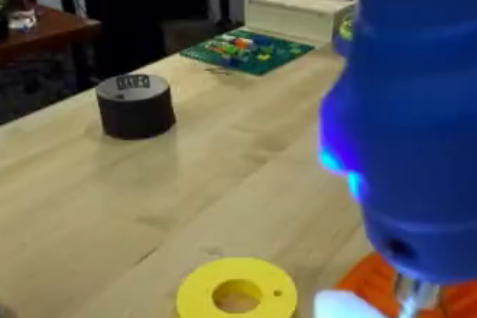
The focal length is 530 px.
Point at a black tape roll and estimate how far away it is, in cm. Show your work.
Location: (136, 99)
Edges: (101, 112), (171, 99)
Size in pixels = √((171 − 101)² + (112 − 99)²) = 71 px
Actual size ≈ 8.0 cm
Depth = focal length × actual size / size in pixels = 530 × 8.0 / 71 = 59.7 cm
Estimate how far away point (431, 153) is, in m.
0.08
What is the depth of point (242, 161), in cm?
58.3
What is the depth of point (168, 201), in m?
0.51
